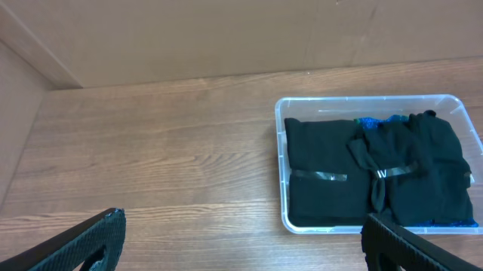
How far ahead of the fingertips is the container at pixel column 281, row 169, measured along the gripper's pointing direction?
about 32.0 cm
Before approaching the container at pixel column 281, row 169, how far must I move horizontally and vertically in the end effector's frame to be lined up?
right: 7.2 cm, down: 19.0 cm
